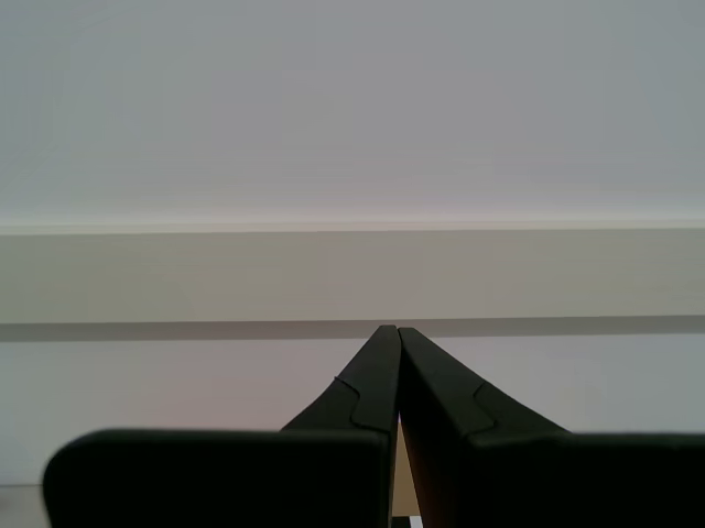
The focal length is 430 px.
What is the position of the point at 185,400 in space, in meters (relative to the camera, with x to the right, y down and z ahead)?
(-0.237, 0.183, 0.579)

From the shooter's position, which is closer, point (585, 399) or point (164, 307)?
point (164, 307)

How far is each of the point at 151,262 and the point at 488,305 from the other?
38.8 centimetres

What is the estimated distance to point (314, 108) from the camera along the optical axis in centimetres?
43.6

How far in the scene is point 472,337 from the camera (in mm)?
567

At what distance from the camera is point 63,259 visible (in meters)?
0.474

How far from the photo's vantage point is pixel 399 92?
43.2 cm

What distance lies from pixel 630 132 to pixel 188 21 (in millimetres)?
461

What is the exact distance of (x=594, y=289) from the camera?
19.65 inches

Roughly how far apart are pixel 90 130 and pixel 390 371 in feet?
1.607

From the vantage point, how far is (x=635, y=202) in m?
0.475

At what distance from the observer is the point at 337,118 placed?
439 mm

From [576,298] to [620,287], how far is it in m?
0.052

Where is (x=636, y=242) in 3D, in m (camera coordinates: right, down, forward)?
(0.311, -0.027, 0.478)

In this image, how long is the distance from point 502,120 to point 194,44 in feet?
1.041

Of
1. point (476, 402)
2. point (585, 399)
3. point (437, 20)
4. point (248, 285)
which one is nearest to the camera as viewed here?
point (476, 402)

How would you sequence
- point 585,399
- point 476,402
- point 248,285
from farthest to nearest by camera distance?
point 585,399
point 248,285
point 476,402

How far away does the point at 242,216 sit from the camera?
18.68 inches

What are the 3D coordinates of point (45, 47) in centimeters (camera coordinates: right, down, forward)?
(-30.9, -21.5, 41.7)

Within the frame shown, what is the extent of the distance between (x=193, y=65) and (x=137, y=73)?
0.057m

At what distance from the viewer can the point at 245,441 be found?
0.034 metres

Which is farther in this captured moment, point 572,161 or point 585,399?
point 585,399

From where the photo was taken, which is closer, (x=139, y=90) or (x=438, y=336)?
(x=139, y=90)
